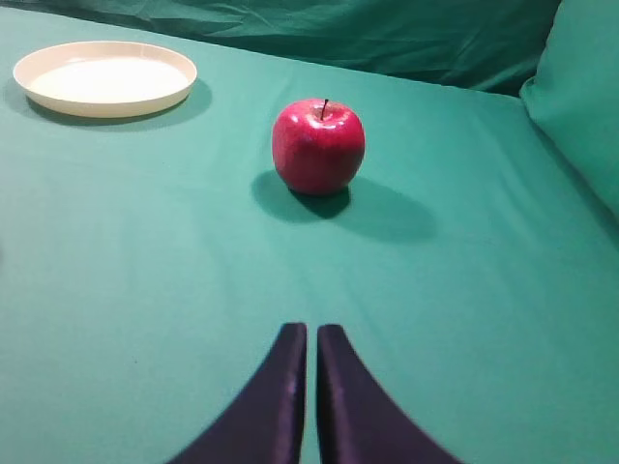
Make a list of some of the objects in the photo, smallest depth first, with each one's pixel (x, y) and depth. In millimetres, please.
1. red apple: [318, 145], 371 mm
2. beige plate: [101, 79], 550 mm

